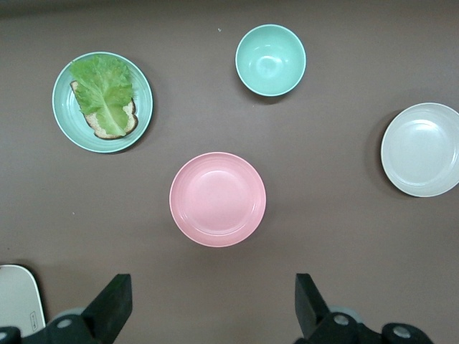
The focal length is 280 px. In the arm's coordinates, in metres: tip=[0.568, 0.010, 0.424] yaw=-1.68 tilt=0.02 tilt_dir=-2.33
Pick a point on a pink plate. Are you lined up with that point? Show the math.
Pink plate: at (217, 197)
Going straight down, the gripper lands at: (224, 185)
Error right in the image ≈ -0.014 m
Error up in the image ≈ -0.025 m
Image right, in the arm's axes = (cos(yaw), sin(yaw)) = (cos(-1.68), sin(-1.68)) = (-0.109, -0.994)
Image up, in the arm's axes = (-sin(yaw), cos(yaw)) = (0.994, -0.109)
Move = error right × image right + error up × image up = -0.014 × (-0.109, -0.994) + (-0.025) × (0.994, -0.109) = (-0.023, 0.017) m
Target = tip + move = (0.568, 0.010) + (-0.023, 0.017) = (0.545, 0.027) m
Distance to move = √((-0.023)² + 0.017²) = 0.029 m
Lined up (within 0.02 m)? 0.029 ≥ 0.02, so no
